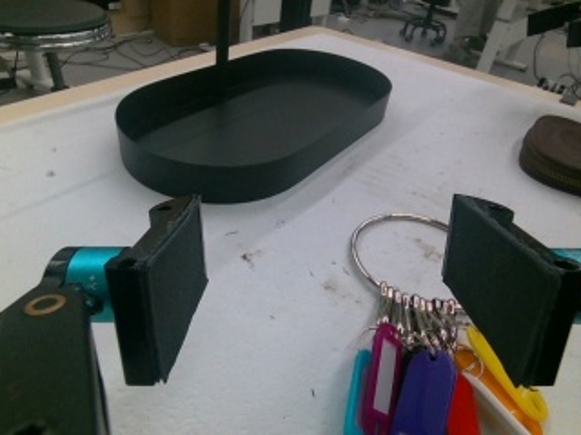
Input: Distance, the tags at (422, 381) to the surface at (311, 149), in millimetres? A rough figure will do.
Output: Roughly 178 millimetres
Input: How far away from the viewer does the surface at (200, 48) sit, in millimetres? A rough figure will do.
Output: Roughly 2435 millimetres
